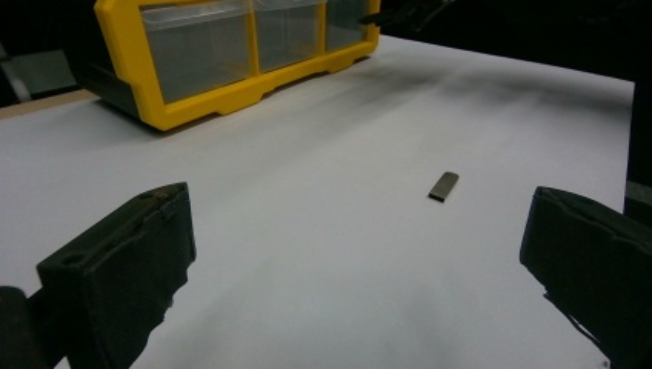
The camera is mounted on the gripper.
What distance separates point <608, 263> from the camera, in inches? 2.5 inches
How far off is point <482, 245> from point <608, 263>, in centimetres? 15.3 centimetres
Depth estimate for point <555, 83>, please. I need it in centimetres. 47.2 centimetres
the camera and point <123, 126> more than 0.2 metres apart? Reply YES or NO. YES
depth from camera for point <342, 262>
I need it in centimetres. 19.5 centimetres
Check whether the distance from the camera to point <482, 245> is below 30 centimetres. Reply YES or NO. YES
